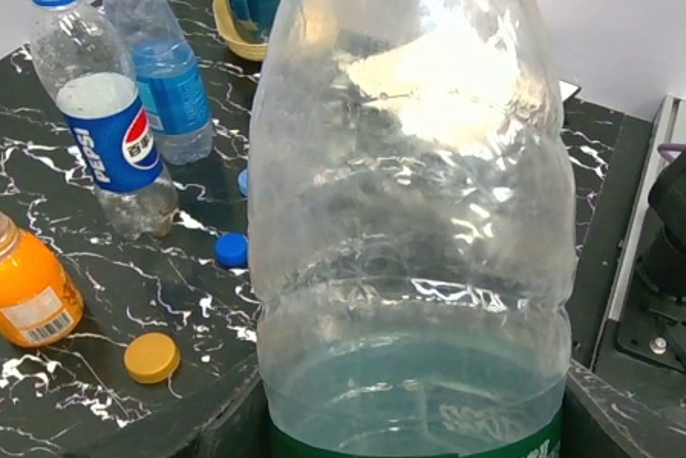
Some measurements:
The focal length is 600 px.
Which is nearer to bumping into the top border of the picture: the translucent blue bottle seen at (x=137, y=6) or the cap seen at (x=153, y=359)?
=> The translucent blue bottle.
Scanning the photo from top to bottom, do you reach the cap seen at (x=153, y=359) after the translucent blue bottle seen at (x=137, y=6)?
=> Yes.
